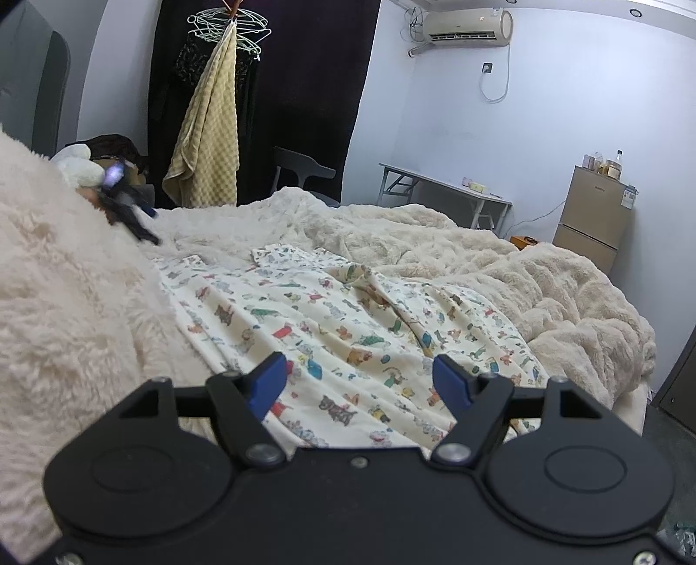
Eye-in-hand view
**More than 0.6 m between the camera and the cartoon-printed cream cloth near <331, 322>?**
no

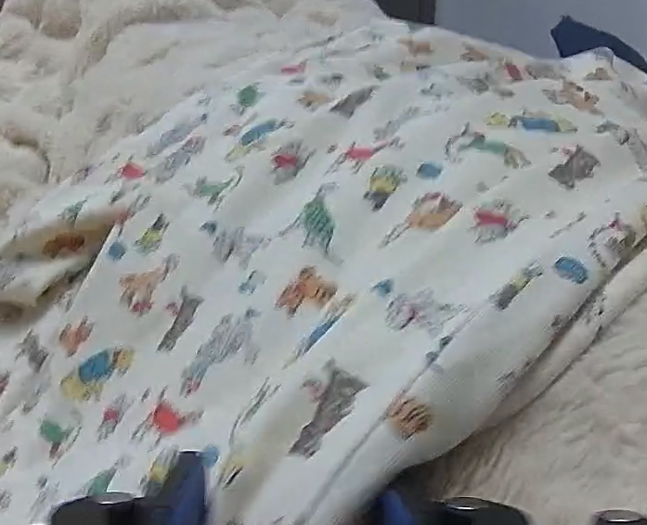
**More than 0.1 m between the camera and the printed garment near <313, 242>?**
yes

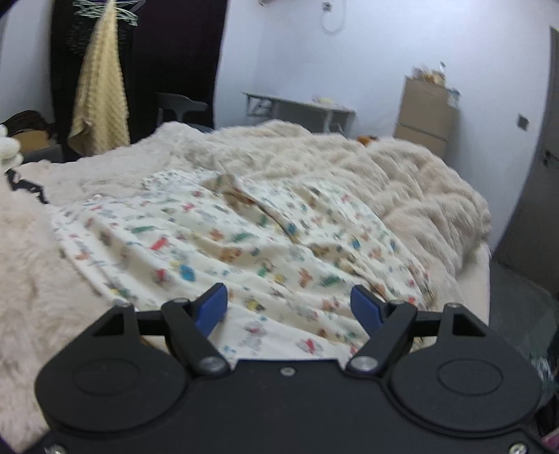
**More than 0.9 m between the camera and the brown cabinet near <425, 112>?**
yes

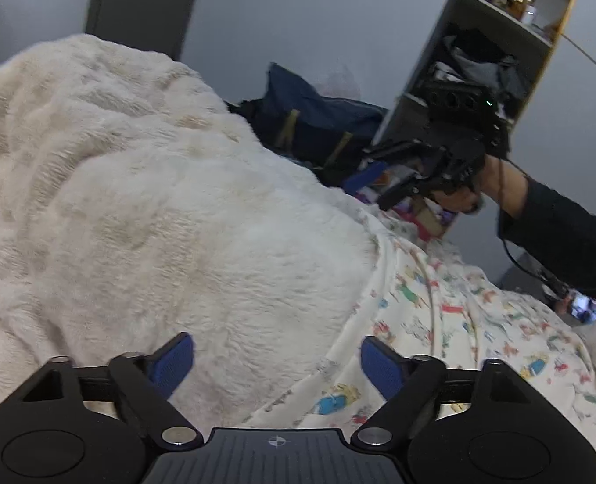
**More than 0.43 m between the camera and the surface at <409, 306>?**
no

